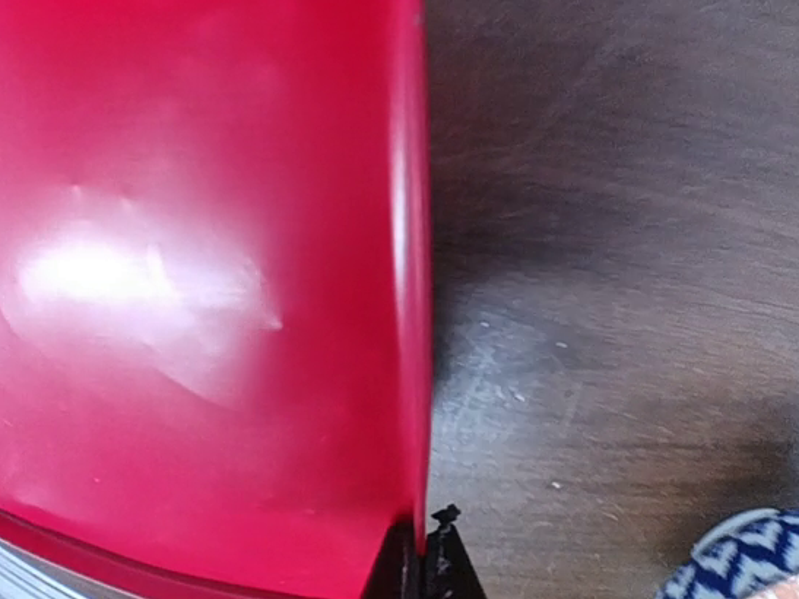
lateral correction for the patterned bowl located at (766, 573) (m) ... right 0.099
